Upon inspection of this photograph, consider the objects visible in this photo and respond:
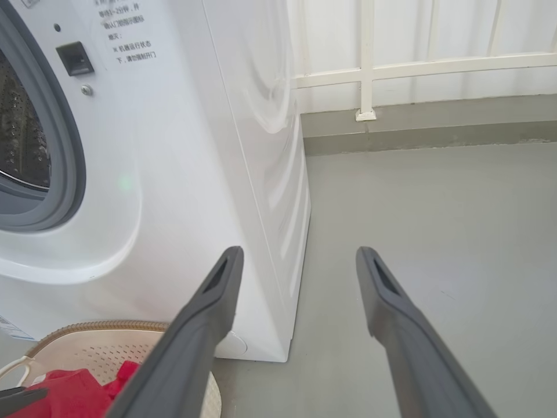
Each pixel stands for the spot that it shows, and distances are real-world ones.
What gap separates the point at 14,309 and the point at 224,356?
0.38 metres

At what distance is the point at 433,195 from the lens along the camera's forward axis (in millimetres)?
801

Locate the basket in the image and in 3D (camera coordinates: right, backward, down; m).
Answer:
(94,342), at (-0.303, -0.455, 0.220)

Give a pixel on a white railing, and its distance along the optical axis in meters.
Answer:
(366, 58), 1.018 meters

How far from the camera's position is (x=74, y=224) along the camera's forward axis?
0.36 metres

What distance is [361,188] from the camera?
0.89 m

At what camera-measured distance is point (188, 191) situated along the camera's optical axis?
0.872 ft

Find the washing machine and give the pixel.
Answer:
(180, 173)

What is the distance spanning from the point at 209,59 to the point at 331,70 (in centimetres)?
103.7

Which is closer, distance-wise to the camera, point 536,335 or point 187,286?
point 187,286

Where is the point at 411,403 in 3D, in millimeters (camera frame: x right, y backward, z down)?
(29, -58, 43)

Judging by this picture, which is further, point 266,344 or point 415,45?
point 415,45

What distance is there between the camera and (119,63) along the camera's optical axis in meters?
0.21

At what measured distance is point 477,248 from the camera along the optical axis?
2.023 feet

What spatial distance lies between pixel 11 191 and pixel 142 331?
290 millimetres

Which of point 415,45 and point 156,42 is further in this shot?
point 415,45

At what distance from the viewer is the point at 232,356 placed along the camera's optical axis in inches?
18.43

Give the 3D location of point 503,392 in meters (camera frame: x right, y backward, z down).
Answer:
(0.340, -0.383, 0.276)

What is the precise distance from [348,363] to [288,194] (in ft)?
1.03

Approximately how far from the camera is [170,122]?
0.752 feet
